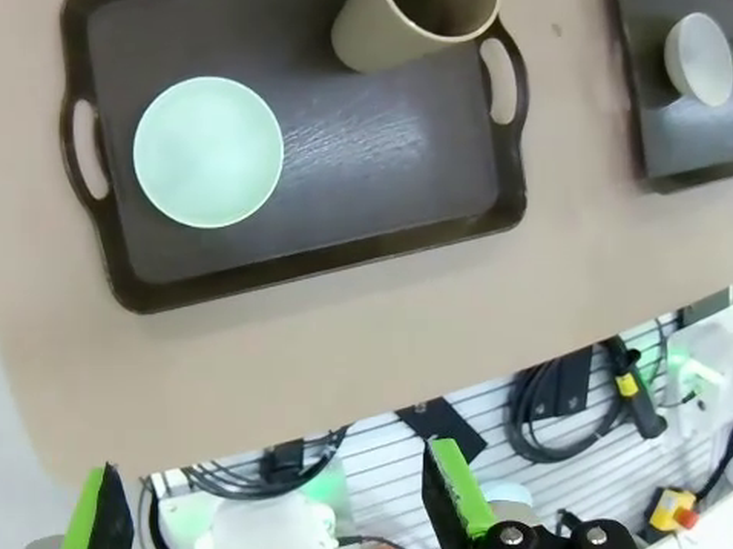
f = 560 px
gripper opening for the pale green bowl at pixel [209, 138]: 11.5 centimeters
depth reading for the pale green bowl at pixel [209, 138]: 44.4 centimeters
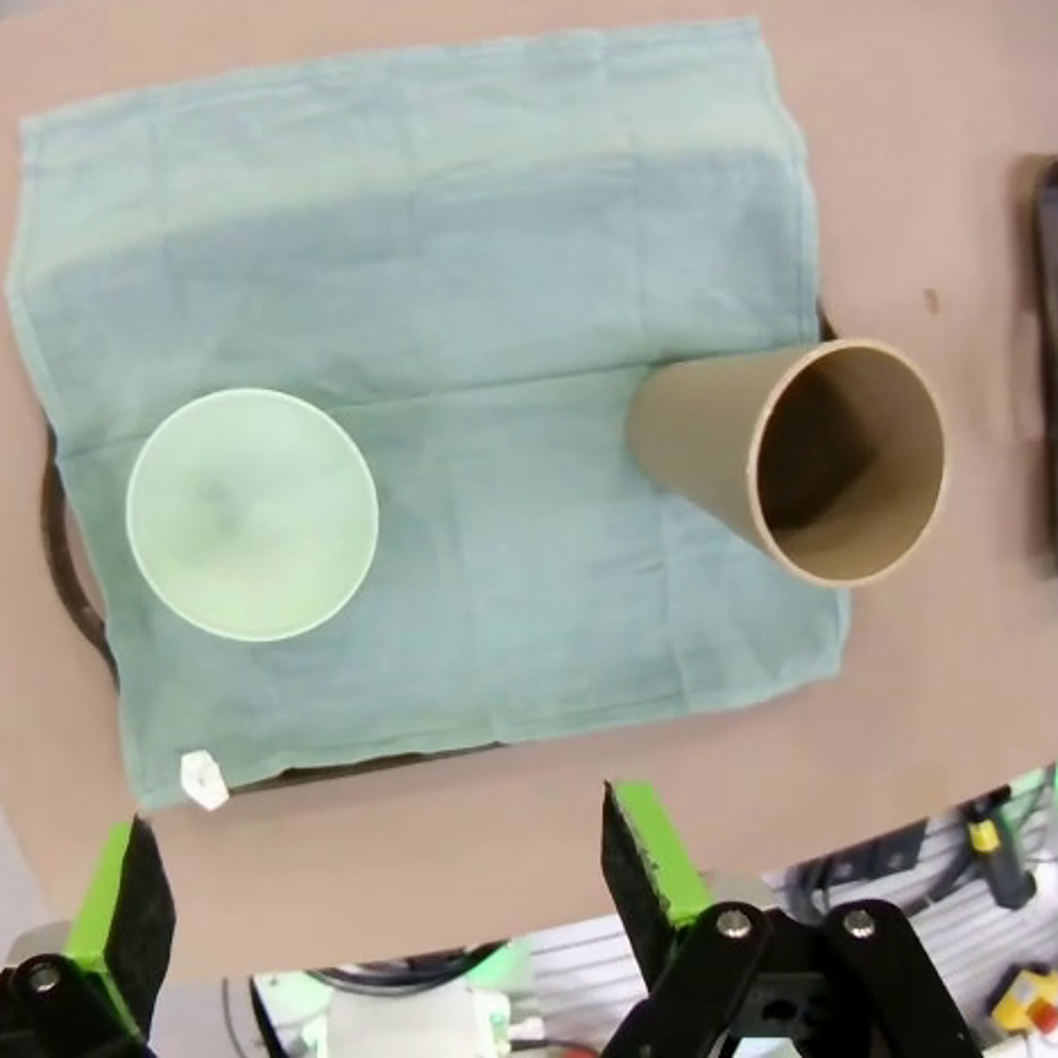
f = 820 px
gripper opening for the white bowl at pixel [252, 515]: 12.0 centimeters
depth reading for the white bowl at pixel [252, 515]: 40.0 centimeters
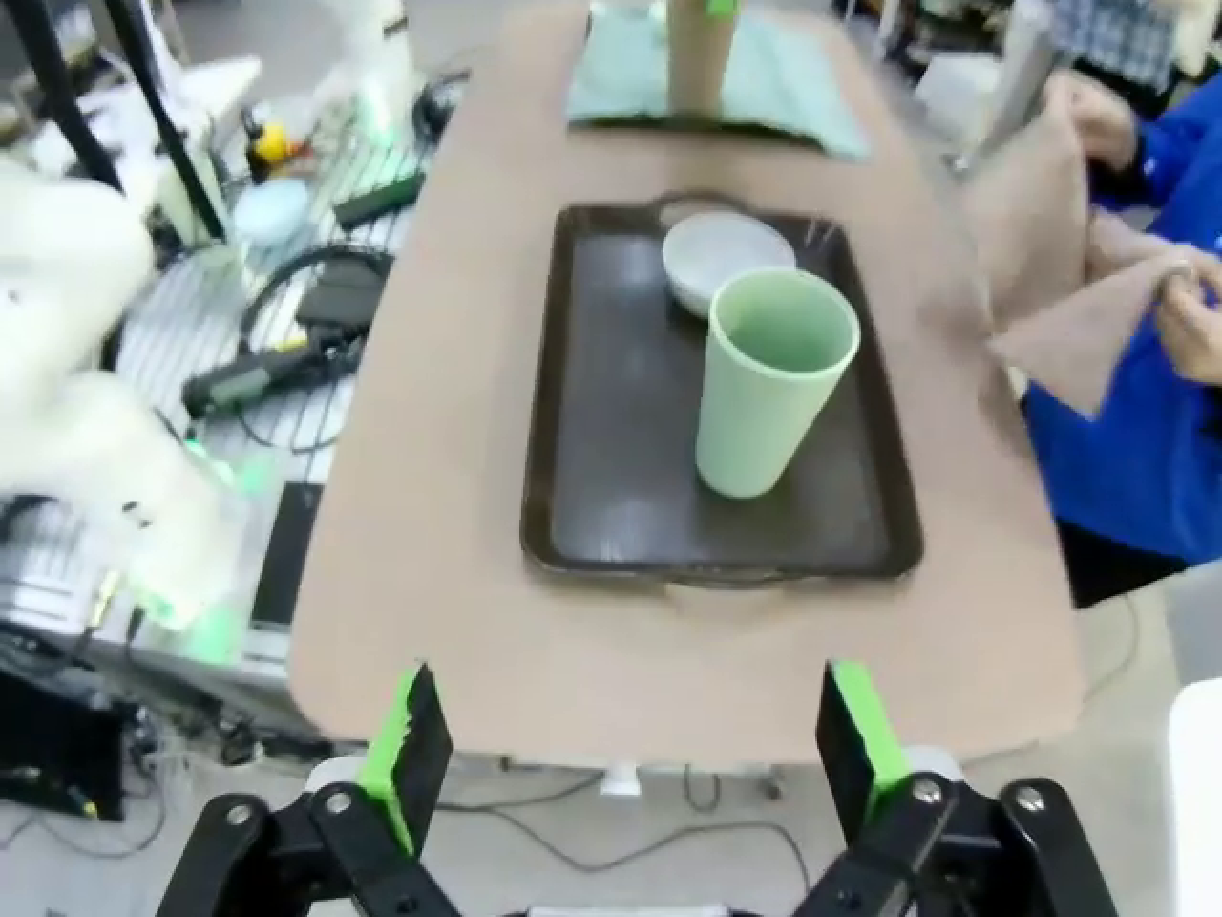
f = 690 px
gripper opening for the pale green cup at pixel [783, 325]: 7.7 centimeters
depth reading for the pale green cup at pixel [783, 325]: 43.4 centimeters
